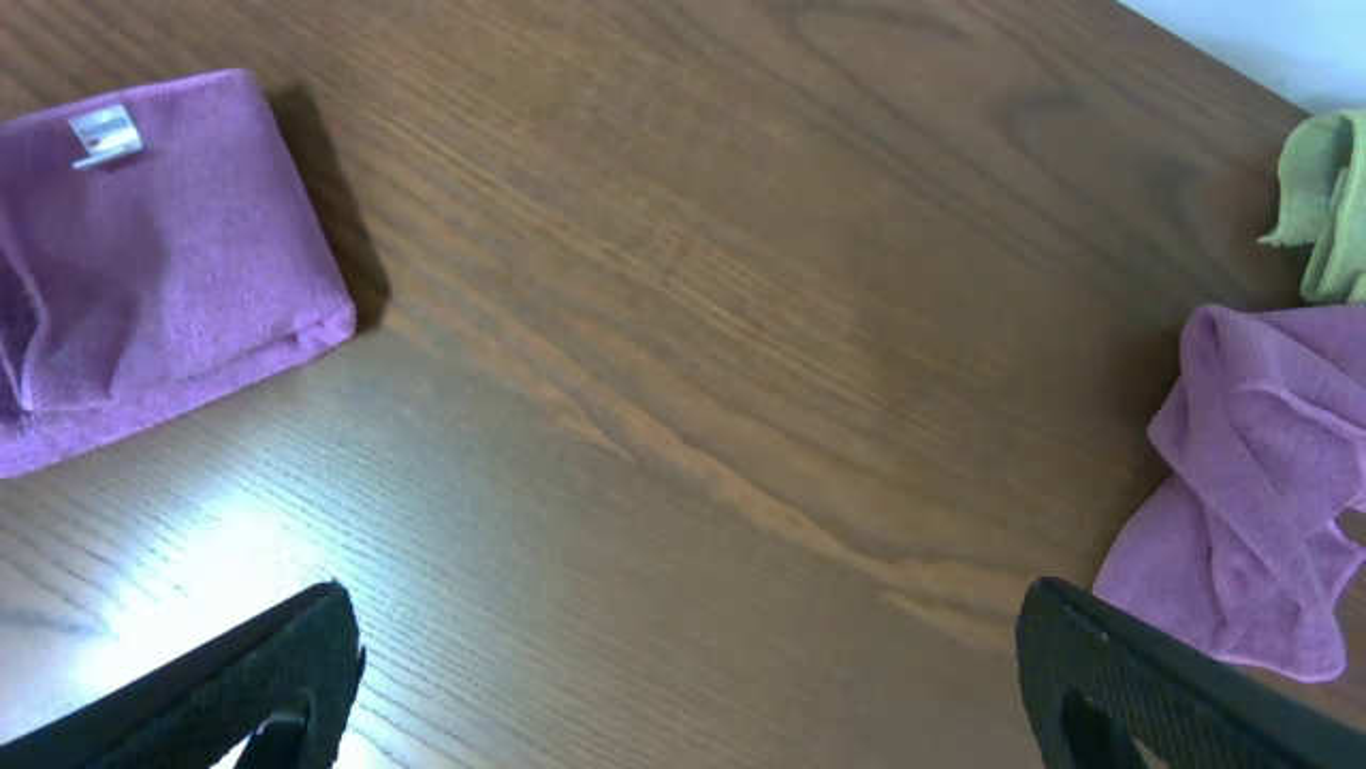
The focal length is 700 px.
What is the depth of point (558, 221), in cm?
34.4
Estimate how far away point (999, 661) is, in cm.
34.4
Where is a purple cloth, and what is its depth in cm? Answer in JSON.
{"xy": [173, 291], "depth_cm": 29.0}
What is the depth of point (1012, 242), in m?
0.363
